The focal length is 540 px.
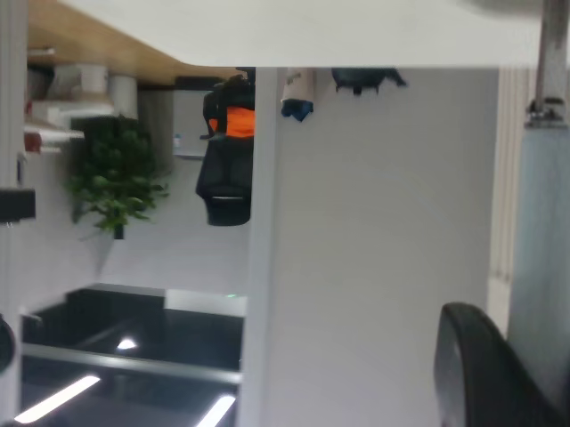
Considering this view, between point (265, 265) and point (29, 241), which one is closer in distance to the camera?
point (265, 265)

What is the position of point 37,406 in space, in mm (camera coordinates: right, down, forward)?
(-1984, 1472, 4320)

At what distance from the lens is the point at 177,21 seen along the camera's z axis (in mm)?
457

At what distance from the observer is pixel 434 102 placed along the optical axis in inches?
55.42

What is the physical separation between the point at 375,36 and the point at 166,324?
4779 millimetres

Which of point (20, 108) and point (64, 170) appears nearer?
point (20, 108)

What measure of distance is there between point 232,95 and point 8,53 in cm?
147.9

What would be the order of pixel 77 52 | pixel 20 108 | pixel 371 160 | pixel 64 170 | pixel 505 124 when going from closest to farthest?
pixel 505 124
pixel 371 160
pixel 20 108
pixel 77 52
pixel 64 170

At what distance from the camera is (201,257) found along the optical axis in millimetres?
4829

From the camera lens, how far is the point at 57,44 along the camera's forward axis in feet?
12.12

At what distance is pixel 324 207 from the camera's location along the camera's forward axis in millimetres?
1508

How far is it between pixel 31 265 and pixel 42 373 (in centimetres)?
122.1

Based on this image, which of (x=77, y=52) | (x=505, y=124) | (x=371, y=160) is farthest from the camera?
(x=77, y=52)

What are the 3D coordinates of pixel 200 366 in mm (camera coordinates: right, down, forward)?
(-792, 1295, 4808)

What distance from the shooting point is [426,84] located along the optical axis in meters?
1.41

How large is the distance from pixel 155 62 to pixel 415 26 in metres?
4.02

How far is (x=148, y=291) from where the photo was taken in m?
5.01

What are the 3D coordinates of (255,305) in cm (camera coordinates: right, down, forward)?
(-10.4, 24.9, 158.2)

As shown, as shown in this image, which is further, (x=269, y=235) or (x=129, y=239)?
(x=129, y=239)

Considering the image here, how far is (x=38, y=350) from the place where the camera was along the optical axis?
197.06 inches

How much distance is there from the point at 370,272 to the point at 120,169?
3699 mm

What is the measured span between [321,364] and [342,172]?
54.3 centimetres

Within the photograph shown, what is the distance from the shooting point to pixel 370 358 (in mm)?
1496
